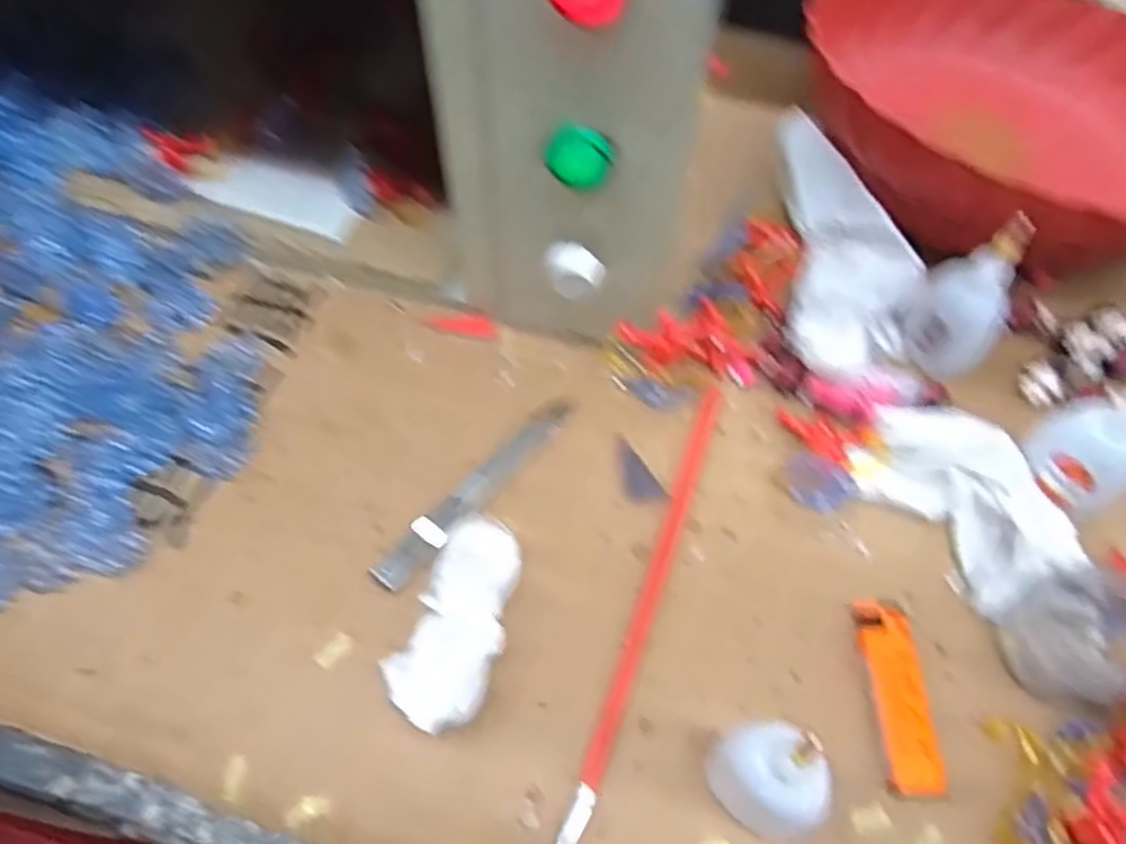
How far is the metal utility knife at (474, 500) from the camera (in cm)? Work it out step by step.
Opposite edges: (562, 398), (379, 585)
Real size parallel to the image plane ≈ 13.1 cm
Size in the image = √((562 - 379)² + (585 - 398)²) = 262 px
Focal length ≈ 810 px
Depth = focal length · real size / size in the image = 810 · 13.1 / 262 = 40.5 cm
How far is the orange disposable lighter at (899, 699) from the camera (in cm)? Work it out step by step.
Opposite edges: (877, 600), (922, 797)
Real size parallel to the image plane ≈ 8.9 cm
Size in the image = √((922 - 877)² + (797 - 600)²) = 202 px
Depth = focal length · real size / size in the image = 810 · 8.9 / 202 = 35.7 cm
